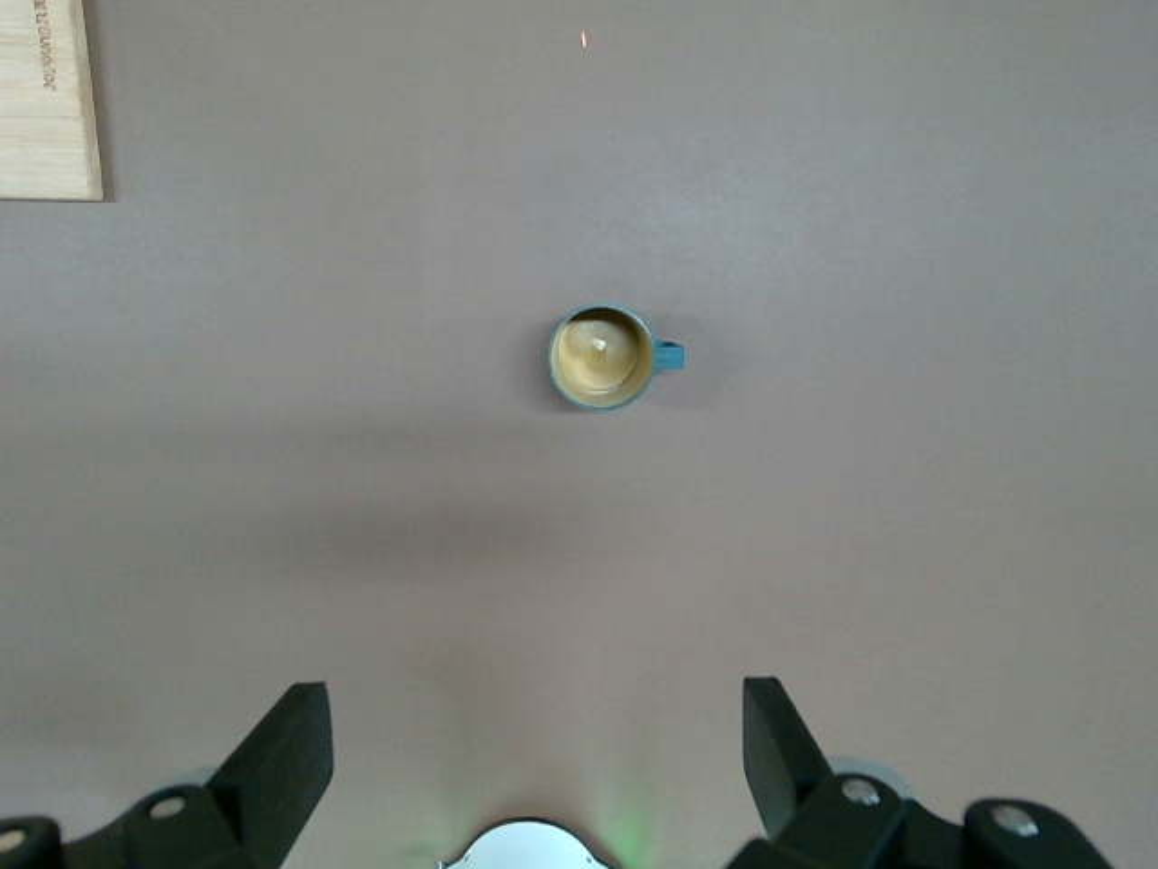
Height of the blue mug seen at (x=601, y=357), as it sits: 0.051 m
